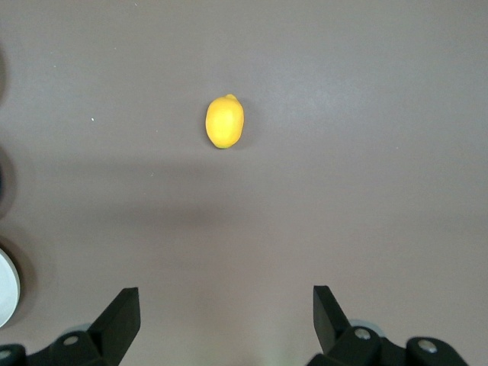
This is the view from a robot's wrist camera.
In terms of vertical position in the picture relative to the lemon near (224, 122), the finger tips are further down.
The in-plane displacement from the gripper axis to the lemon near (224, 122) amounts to 2.1 cm to the left and 12.3 cm up.
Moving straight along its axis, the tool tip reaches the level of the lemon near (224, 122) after 33.5 cm.
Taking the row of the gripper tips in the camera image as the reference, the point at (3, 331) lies below it.
